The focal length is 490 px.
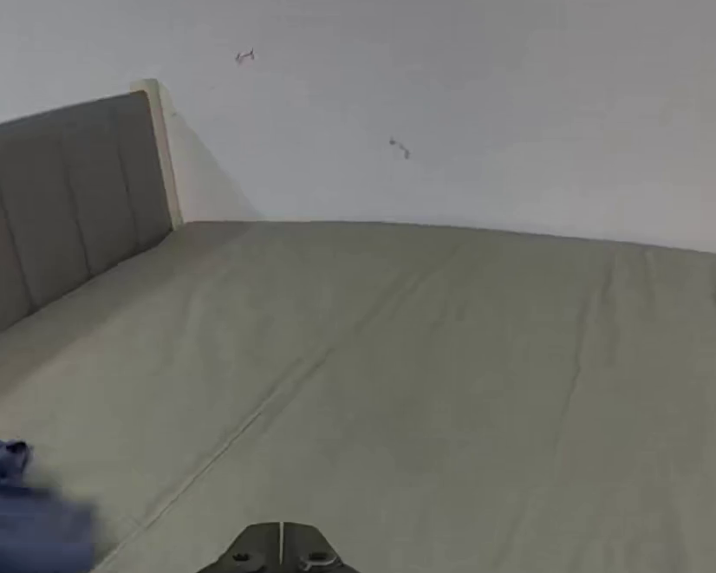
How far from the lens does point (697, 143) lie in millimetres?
798

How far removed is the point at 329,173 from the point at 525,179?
417 millimetres

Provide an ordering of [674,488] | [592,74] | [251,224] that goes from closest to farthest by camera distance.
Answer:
[674,488], [592,74], [251,224]

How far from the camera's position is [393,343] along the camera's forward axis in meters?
0.61

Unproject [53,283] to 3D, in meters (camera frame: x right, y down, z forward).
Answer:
(-0.585, -0.013, 0.827)

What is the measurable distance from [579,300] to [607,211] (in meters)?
0.33

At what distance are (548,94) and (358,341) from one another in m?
0.62

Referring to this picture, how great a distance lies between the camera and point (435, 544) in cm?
34.0

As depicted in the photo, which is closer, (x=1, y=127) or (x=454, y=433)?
(x=454, y=433)

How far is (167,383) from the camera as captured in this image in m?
0.55

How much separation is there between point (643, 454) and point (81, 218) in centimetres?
100.7

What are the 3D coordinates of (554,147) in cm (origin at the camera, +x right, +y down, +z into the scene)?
(38.7, -27.1, 90.2)

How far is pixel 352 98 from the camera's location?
98.4cm

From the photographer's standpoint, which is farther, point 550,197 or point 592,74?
point 550,197

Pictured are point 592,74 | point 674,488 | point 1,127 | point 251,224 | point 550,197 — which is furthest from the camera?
point 251,224

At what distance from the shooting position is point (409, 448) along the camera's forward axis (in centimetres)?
43.9

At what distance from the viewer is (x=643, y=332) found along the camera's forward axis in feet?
1.97

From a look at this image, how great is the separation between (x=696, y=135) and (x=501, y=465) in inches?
31.17

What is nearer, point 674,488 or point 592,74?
point 674,488

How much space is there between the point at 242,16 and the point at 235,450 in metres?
0.93

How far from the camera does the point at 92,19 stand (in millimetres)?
1057

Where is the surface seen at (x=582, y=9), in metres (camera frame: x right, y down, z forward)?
(0.428, -0.510, 0.773)

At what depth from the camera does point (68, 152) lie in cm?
84.4
